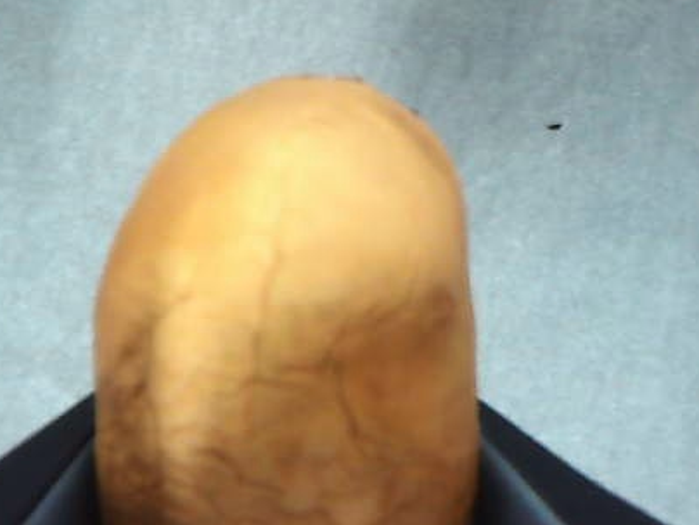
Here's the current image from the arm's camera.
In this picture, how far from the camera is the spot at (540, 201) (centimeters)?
30.7
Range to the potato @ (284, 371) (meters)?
0.083
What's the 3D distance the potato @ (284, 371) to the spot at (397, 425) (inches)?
0.6
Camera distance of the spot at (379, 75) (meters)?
0.298
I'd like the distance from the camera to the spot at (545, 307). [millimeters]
311
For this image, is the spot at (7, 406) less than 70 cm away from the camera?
yes
